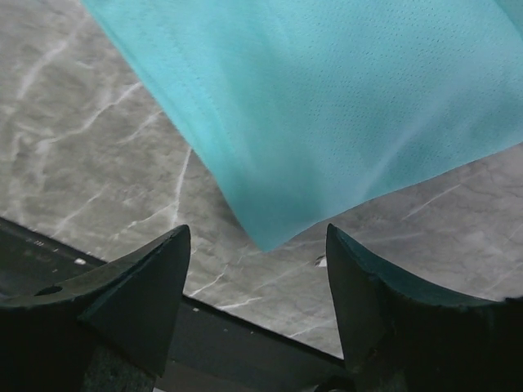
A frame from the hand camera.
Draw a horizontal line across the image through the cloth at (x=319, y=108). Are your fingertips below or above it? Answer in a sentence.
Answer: The fingertips appear below the cloth at (x=319, y=108) in the image.
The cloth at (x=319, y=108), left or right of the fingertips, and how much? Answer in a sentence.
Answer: The lateral move that lines the hand up with the cloth at (x=319, y=108) is 2.6 cm right.
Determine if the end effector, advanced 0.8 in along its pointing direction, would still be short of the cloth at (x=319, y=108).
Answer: yes
